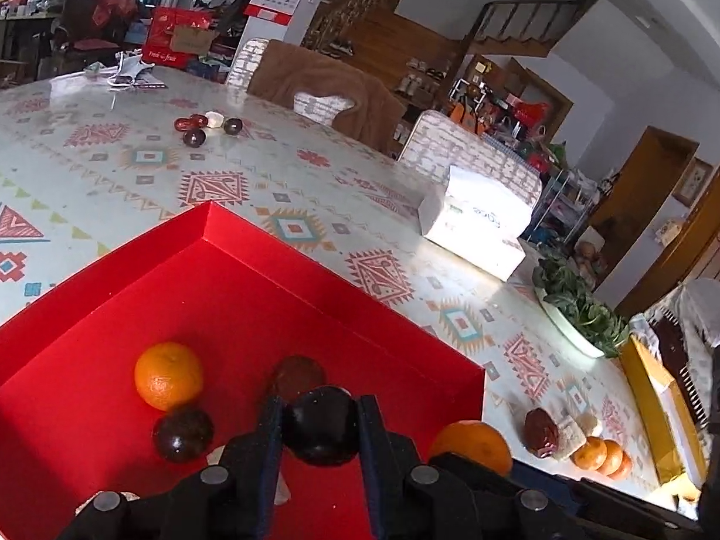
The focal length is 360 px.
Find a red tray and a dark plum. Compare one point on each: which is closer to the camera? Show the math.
Red tray: at (100, 327), depth ~ 17.8 cm
Dark plum: at (322, 424), depth ~ 11.1 cm
Compare the depths: 11.1 < 17.8
Closer: dark plum
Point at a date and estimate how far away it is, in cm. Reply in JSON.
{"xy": [294, 377], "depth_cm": 18.0}
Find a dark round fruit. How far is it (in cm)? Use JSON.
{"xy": [182, 434], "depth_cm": 13.8}
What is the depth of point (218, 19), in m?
1.97
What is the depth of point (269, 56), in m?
0.77
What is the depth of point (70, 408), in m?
0.14
